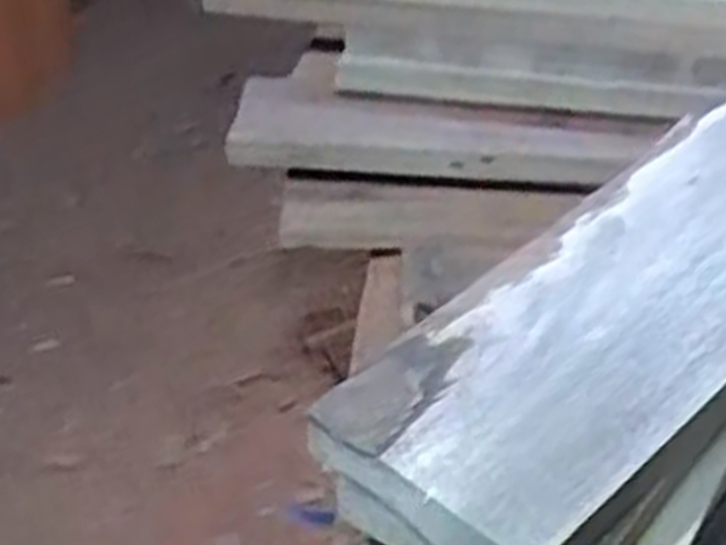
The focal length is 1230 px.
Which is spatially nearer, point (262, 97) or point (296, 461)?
point (262, 97)

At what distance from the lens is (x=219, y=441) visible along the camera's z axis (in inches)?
82.44

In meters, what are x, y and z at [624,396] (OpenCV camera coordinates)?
(0.136, 0.065, 0.640)

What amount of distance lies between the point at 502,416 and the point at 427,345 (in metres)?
0.06

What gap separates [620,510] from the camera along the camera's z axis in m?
0.60

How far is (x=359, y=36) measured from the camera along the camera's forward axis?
1113mm

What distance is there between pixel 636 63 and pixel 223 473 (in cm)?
119.5

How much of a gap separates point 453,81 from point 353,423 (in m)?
0.54

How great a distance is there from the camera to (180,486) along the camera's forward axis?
203.2 cm

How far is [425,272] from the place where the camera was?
1105mm

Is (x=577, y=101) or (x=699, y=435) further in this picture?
(x=577, y=101)

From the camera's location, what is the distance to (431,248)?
1109 mm

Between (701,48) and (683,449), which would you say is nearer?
(683,449)

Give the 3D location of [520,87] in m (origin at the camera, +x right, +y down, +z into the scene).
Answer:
(0.136, -0.160, 1.077)

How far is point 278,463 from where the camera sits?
78.35 inches

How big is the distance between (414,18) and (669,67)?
22.5cm

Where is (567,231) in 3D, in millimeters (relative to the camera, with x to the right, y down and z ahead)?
(123, -25, 746)

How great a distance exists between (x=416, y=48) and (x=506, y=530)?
2.032 feet

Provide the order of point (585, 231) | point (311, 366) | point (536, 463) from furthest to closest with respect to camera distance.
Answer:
point (311, 366) > point (585, 231) > point (536, 463)

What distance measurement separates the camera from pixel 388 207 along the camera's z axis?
3.630ft

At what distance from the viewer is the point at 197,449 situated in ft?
6.90

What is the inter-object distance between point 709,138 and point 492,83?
0.28 meters

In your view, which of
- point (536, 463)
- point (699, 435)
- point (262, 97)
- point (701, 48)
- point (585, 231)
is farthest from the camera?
point (262, 97)
